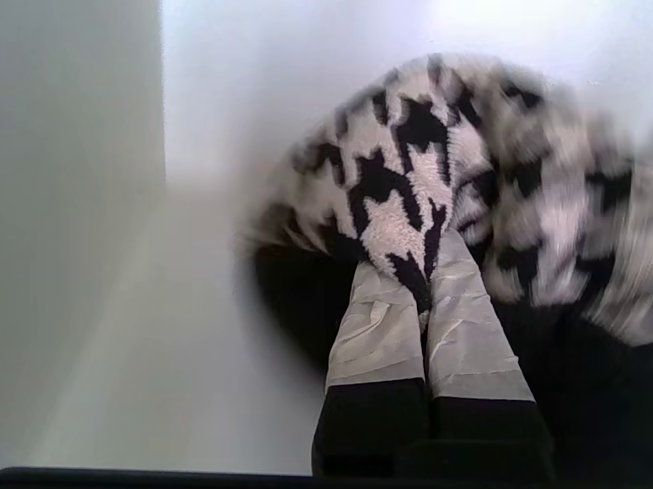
**Question:** Nearer to camera: the spot at (243, 94), or the spot at (205, 345)?
**Answer:** The spot at (205, 345)

**Question:** Tell me: the spot at (307, 124) or the spot at (207, 397), which is nearer the camera?
**Answer:** The spot at (207, 397)

**Question:** Give me the depth of the spot at (200, 361).
**Answer:** About 37.1 centimetres

**Question:** camera to the spot at (198, 354) distance pls
**Answer:** About 37.8 centimetres

**Question:** Estimate the distance between the camera and the spot at (388, 60).
**Answer:** About 47.9 centimetres

